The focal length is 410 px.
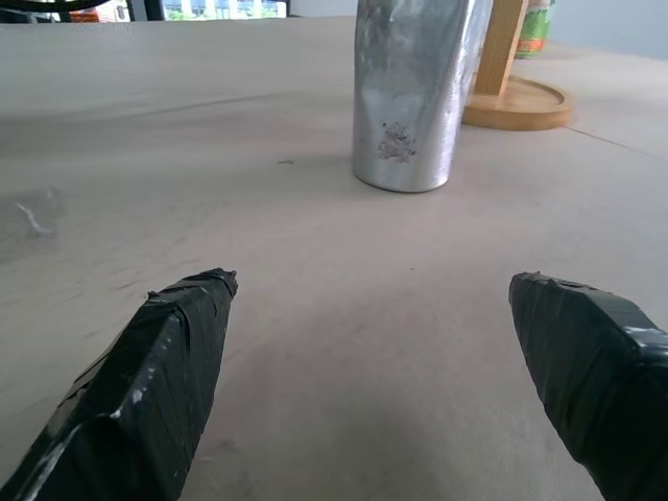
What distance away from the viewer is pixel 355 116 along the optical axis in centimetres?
20.3

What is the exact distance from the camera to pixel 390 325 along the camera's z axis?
0.132 meters

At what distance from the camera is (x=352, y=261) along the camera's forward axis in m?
0.159

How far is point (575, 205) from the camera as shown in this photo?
0.670 feet

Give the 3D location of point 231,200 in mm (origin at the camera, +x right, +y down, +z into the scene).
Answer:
(-45, -23, 191)

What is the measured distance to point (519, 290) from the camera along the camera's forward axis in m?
0.099

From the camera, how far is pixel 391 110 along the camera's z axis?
0.610 feet

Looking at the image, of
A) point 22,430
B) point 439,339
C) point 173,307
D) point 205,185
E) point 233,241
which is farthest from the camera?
point 205,185

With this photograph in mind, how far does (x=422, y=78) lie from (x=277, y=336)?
12.5 centimetres

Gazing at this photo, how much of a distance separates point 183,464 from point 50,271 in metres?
0.110

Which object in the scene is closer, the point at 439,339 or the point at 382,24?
the point at 439,339

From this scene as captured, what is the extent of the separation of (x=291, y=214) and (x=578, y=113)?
285mm

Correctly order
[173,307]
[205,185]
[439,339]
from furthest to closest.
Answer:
[205,185], [439,339], [173,307]

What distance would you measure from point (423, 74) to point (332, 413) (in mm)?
141

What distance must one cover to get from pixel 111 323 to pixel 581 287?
0.128 metres

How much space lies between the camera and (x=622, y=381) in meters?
0.062

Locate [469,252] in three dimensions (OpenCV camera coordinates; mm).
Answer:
(58, 1, 167)

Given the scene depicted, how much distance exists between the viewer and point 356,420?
104 millimetres

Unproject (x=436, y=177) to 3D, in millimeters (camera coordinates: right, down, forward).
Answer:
(54, -36, 204)

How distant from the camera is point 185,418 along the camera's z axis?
0.071m

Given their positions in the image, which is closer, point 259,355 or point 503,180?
point 259,355

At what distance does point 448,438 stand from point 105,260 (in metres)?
0.131

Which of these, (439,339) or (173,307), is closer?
(173,307)
